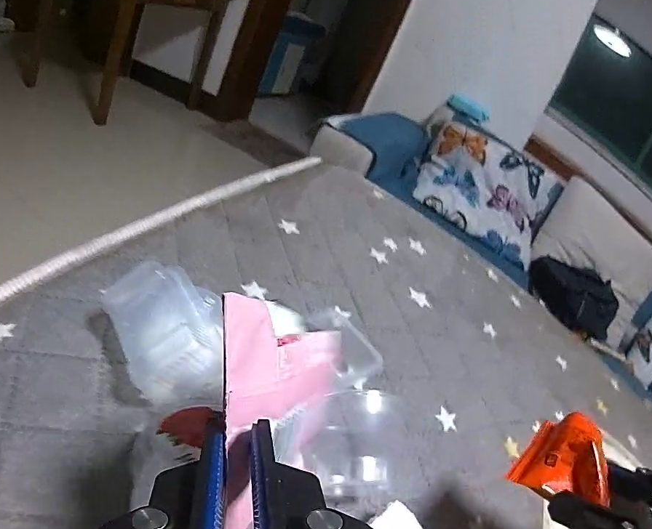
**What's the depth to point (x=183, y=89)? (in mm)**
2658 mm

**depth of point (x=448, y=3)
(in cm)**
185.0 cm

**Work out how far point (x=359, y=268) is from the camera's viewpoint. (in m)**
0.471 m

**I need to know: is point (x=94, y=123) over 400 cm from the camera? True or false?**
false

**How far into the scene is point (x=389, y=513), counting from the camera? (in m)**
0.219 m

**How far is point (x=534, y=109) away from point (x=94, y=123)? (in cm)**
217.3 cm

